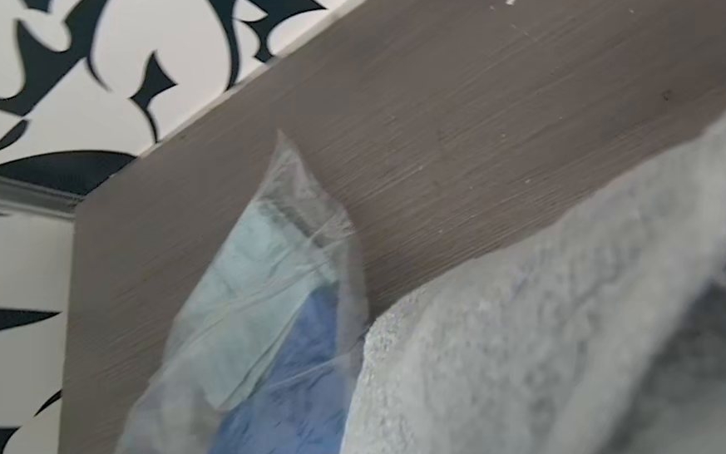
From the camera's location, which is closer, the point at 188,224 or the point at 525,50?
the point at 525,50

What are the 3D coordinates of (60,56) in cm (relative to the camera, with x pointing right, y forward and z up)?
(-32.2, 71.5, 18.3)

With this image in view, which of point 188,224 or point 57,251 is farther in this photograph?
point 57,251

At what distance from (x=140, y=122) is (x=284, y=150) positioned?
277 millimetres

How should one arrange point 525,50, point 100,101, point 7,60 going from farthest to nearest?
point 100,101 > point 7,60 > point 525,50

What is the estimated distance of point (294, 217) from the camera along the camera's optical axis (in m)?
0.62

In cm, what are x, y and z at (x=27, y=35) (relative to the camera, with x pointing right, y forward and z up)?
(-34.0, 68.7, 19.5)

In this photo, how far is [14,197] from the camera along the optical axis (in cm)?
93.0

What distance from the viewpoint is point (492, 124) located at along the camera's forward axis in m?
0.47

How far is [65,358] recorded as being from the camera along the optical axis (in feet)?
2.89

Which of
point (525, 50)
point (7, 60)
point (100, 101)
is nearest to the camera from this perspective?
point (525, 50)

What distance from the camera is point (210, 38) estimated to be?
0.71 m

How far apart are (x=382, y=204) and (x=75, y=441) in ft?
1.66

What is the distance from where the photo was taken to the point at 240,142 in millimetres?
718

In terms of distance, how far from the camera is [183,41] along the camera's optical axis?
27.91 inches

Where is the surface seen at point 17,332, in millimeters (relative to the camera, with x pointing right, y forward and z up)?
(-434, 901, -122)

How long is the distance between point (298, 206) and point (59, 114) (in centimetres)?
37.2

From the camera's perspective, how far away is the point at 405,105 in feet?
1.78

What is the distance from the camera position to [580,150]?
0.41 metres

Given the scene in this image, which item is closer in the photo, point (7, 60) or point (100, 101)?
point (7, 60)

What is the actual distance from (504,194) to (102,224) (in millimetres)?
644

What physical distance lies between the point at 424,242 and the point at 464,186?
58 millimetres

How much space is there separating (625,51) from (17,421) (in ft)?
2.80
